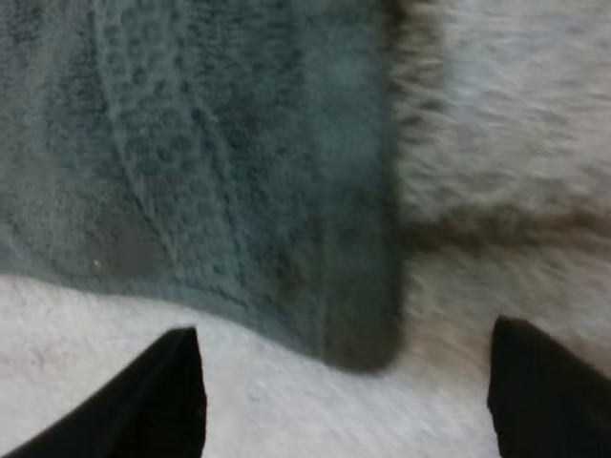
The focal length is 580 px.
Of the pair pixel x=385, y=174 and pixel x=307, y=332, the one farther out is pixel x=307, y=332.
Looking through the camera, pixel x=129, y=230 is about 16 centimetres away.
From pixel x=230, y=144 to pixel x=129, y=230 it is 5 centimetres.
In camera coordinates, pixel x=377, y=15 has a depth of 11 centimetres.
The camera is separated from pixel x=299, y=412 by 16 centimetres.
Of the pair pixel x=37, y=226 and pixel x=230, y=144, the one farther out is pixel x=37, y=226.
